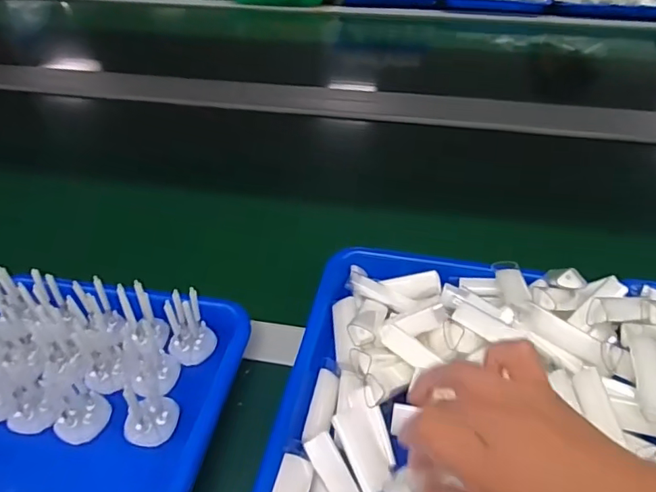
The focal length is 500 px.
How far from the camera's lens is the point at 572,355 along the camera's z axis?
0.368 meters

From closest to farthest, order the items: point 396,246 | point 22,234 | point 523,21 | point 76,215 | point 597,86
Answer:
point 523,21
point 597,86
point 22,234
point 76,215
point 396,246

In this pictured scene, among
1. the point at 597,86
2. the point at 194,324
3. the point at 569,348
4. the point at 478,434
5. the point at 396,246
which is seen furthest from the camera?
the point at 396,246

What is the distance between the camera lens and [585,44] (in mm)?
1111

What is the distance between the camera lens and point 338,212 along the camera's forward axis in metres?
2.894

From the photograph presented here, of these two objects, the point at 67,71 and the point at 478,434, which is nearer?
the point at 478,434

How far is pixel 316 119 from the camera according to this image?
2657 mm

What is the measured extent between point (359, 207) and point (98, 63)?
1511mm

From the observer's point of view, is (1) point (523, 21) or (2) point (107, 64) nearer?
(1) point (523, 21)

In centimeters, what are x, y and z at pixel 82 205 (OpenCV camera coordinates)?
(-97.5, -17.1, 203.0)

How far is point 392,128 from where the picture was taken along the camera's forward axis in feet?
9.168

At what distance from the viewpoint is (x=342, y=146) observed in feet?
9.259

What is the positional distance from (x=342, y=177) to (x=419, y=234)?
56.4 cm

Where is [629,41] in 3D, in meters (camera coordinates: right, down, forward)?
(0.709, -0.481, 1.116)

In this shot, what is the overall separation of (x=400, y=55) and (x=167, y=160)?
1.429 metres

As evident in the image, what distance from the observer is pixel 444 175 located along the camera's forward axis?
97.05 inches

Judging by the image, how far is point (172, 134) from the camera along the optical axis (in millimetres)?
2290

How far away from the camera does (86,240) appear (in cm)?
200.4

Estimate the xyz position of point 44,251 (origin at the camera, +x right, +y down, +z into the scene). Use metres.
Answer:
(-1.035, 0.012, 1.888)

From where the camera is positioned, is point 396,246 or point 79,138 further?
point 396,246

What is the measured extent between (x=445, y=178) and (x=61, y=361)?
7.342ft

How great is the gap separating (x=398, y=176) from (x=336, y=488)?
2.621 m

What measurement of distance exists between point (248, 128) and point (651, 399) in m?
2.333
